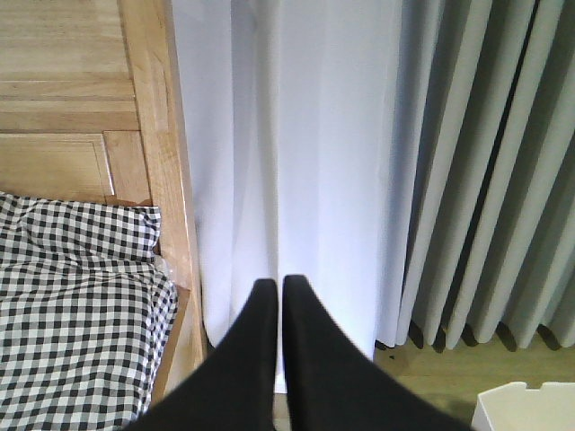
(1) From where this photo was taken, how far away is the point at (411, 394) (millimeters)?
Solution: Approximately 68 mm
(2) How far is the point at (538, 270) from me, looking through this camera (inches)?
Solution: Approximately 46.4 in
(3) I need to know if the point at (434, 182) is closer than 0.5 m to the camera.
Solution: No
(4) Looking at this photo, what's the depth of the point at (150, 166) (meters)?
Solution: Approximately 0.788 m
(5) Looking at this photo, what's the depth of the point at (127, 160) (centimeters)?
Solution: Approximately 79.2 cm
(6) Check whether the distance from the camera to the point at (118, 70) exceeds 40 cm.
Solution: Yes
